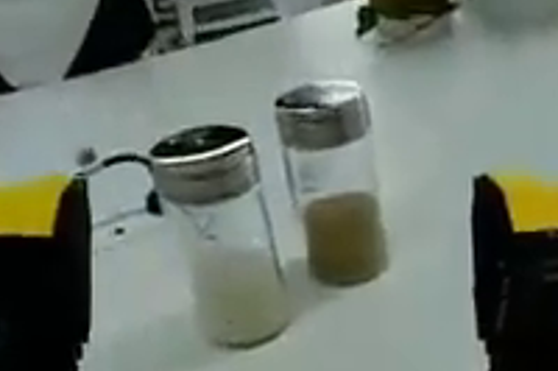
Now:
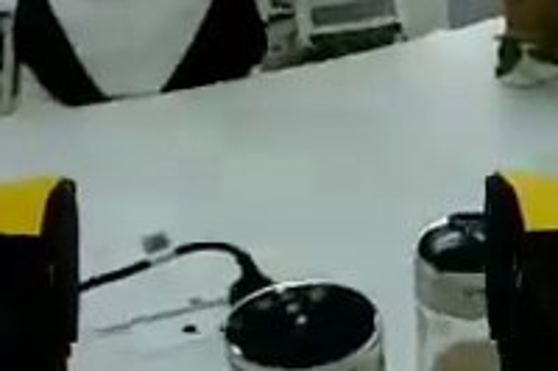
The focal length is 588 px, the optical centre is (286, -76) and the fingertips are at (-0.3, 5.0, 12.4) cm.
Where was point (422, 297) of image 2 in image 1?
[282, 135]
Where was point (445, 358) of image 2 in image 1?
[314, 209]
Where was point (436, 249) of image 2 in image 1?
[290, 100]
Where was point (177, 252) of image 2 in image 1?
[103, 164]
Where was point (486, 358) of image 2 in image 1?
[354, 206]
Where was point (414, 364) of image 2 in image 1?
[293, 221]
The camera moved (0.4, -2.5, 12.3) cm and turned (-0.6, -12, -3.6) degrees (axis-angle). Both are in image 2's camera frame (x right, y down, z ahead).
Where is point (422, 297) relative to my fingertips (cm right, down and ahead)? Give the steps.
Same point in image 1: (282, 135)
Lens distortion: too large to triangulate
Estimated depth ≈ 19.2 cm
Right of the camera ≈ 5.3 cm
Down from the camera ≈ 14.6 cm
Offset = (right, down, depth) - fingertips = (5.3, 14.6, 19.2) - (-0.3, 5.0, 12.4) = (5.6, 9.6, 6.8) cm
Between the fingers? no
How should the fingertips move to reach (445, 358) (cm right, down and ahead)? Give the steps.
Same point in image 1: (314, 209)
Lens distortion: too large to triangulate
Estimated depth ≈ 18.4 cm
Right of the camera ≈ 6.4 cm
Down from the camera ≈ 17.6 cm
Offset = (right, down, depth) - fingertips = (6.4, 17.6, 18.4) - (-0.3, 5.0, 12.4) = (6.7, 12.6, 6.0) cm
Between the fingers? no
